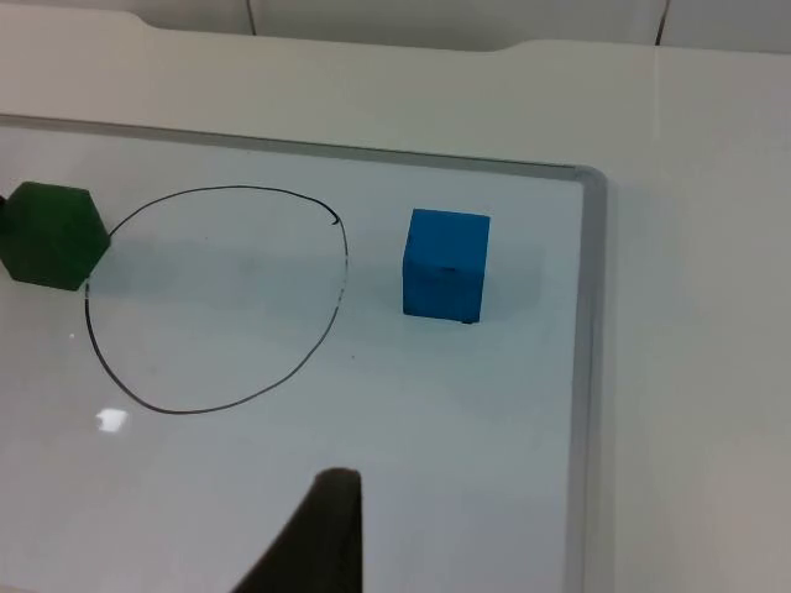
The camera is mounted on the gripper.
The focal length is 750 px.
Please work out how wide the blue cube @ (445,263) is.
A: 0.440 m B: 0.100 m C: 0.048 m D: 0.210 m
C
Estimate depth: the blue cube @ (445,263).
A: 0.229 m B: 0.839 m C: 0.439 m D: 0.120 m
C
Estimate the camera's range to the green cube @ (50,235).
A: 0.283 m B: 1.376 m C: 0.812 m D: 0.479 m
D
